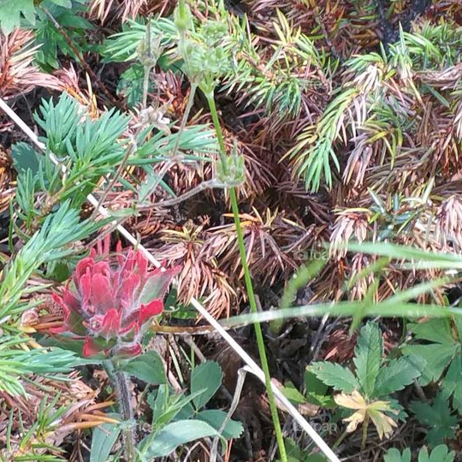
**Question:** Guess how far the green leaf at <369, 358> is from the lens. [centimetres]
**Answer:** 50.4 cm

